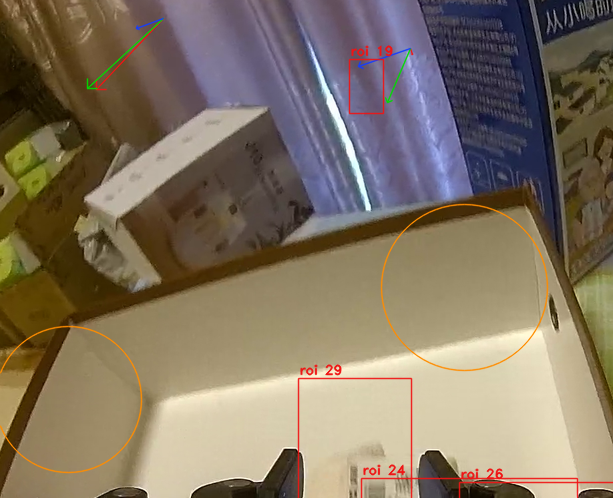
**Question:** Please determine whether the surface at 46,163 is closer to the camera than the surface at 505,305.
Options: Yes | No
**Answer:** No

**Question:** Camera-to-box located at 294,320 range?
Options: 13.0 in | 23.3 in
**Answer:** 13.0 in

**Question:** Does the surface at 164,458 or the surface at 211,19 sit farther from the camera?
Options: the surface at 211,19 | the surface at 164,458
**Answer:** the surface at 211,19

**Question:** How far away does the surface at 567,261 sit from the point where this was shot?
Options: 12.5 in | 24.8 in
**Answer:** 12.5 in

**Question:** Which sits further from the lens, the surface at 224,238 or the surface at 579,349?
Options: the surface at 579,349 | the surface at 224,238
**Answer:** the surface at 224,238

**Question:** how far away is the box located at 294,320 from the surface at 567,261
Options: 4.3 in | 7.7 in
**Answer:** 7.7 in

